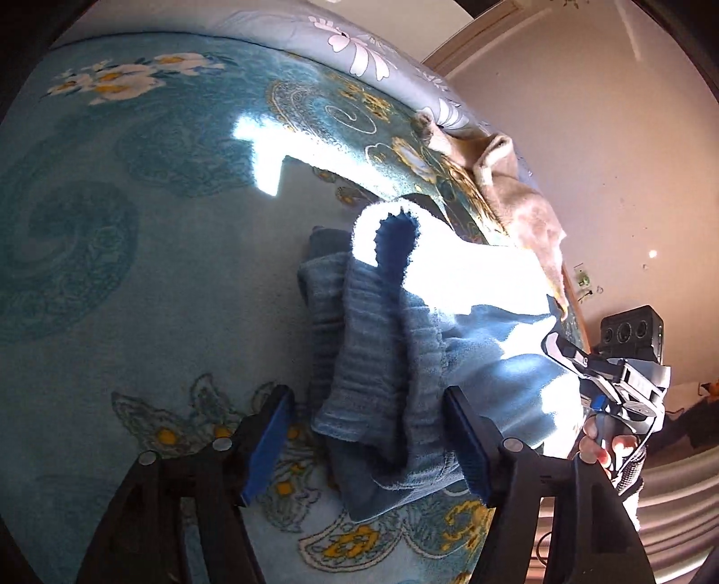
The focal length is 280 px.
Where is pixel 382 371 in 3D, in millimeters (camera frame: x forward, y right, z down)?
(101, 7, 21)

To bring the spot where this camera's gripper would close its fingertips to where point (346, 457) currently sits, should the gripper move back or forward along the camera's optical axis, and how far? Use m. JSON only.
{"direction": "back", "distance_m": 0.021}

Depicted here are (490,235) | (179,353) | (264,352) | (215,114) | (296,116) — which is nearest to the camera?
(179,353)

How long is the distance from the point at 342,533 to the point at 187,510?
76 mm

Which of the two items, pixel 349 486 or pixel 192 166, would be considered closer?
pixel 349 486

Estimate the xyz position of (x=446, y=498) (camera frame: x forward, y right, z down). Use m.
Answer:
(0.152, 0.056, 0.124)

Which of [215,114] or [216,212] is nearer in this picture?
[216,212]

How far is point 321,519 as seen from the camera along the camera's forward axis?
4.12 inches

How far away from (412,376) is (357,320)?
30 millimetres

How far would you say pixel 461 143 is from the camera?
1.622 ft

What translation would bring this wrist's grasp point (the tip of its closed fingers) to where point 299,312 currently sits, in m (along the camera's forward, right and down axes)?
(0.011, -0.034, -0.037)

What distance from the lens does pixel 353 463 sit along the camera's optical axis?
108mm

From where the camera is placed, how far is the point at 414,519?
134 millimetres

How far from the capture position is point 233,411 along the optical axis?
0.10 metres

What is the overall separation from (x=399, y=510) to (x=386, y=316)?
0.379 feet

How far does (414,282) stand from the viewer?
4.23 inches

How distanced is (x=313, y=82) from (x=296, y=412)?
381 millimetres

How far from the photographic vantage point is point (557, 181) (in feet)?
4.99

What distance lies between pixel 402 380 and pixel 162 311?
0.11 m

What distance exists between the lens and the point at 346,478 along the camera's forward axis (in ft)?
0.35

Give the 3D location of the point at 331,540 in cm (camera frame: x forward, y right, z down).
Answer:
(10.2, -1.6, 11.1)

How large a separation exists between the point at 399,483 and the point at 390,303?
7.2 centimetres

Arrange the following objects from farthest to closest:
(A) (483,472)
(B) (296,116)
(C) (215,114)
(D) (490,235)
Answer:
(D) (490,235)
(B) (296,116)
(C) (215,114)
(A) (483,472)

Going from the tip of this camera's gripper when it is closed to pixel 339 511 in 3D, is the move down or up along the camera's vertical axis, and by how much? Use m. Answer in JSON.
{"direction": "down", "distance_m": 0.062}

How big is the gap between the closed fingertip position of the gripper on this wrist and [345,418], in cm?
3.6

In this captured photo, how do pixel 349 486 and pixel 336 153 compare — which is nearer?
pixel 349 486

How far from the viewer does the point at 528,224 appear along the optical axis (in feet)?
1.48
